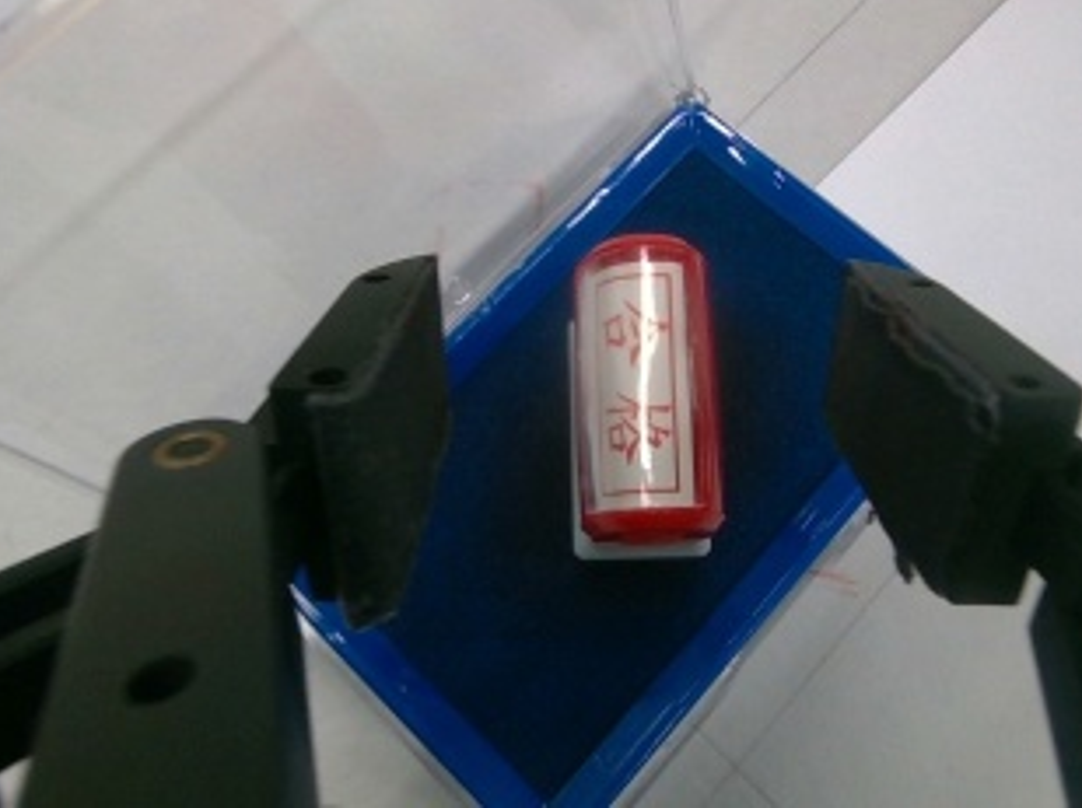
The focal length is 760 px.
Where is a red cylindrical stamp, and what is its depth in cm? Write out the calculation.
Location: (646, 424)
Edge pixels: (640, 235), (652, 543)
Size in the image = sqrt((652 - 640)**2 + (543 - 235)**2) = 308 px
Real size ~ 5.0 cm
Distance = focal length * real size / size in the image = 760 * 5.0 / 308 = 12.3 cm
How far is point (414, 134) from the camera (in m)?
0.184
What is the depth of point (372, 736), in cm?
15.0
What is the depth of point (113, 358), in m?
0.171
